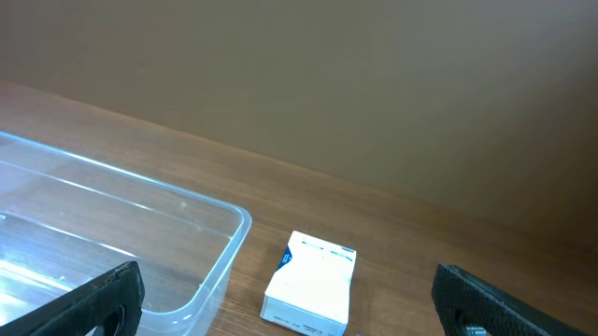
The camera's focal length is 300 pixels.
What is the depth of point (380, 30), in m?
0.510
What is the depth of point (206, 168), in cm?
53.9
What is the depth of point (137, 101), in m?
0.656
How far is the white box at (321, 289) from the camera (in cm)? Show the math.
True size ≈ 7.6 cm
Opposite edges: (274, 274), (349, 298)
Size in the image = sqrt((349 - 274)^2 + (298 - 274)^2) = 79 px
Depth = focal length * true size / size in the image = 300 * 7.6 / 79 = 28.9 cm
